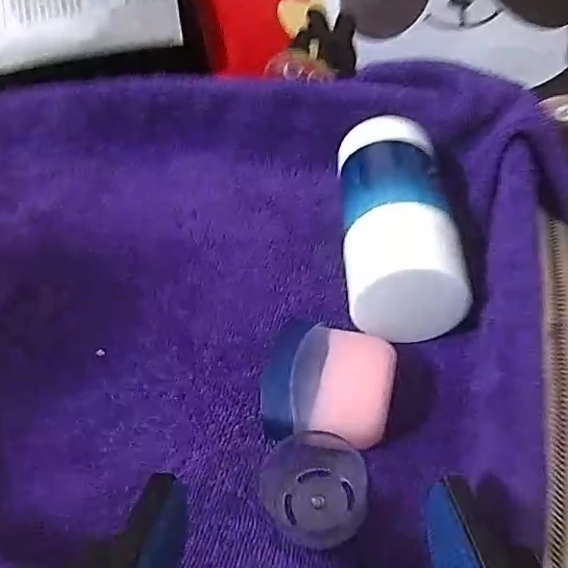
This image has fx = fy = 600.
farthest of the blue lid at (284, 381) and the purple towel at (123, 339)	the purple towel
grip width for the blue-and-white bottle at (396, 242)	3.5 cm
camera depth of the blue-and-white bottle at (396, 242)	16.8 cm
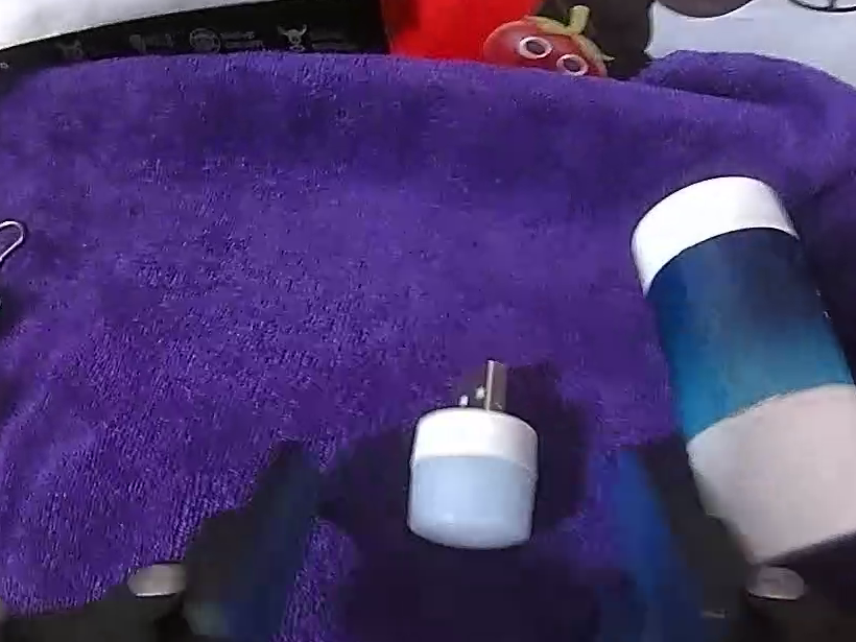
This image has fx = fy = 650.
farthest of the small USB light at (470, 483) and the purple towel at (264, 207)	the purple towel
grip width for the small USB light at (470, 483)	2.3 cm
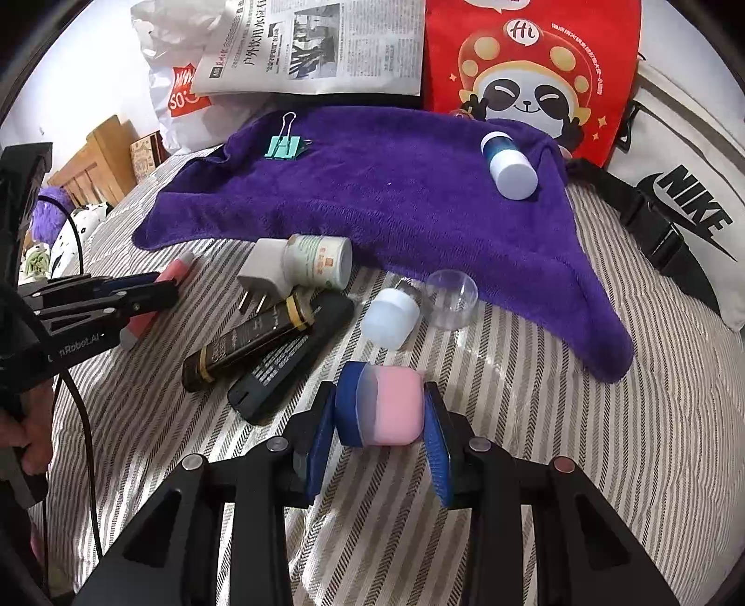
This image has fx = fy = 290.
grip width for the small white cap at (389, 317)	2.3 cm
